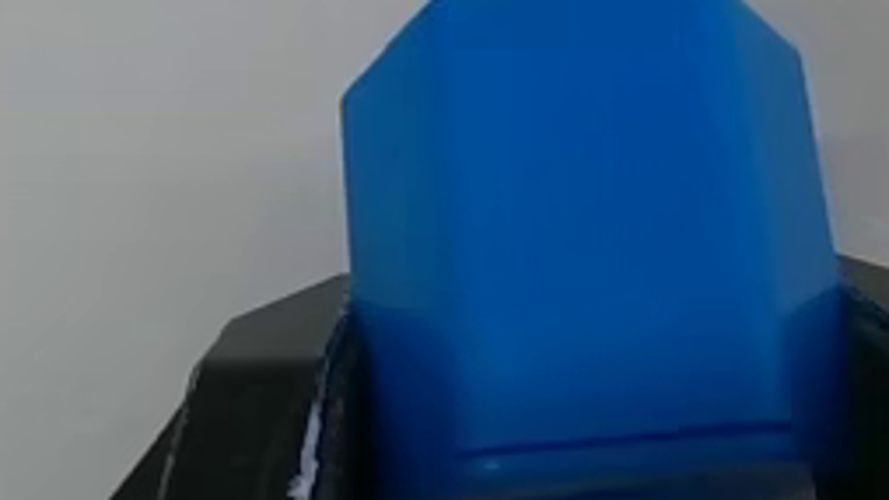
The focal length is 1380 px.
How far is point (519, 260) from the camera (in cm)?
7.9
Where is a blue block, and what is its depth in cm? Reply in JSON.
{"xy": [589, 250], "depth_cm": 7.8}
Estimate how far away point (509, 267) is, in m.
0.079
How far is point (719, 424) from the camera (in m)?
0.075
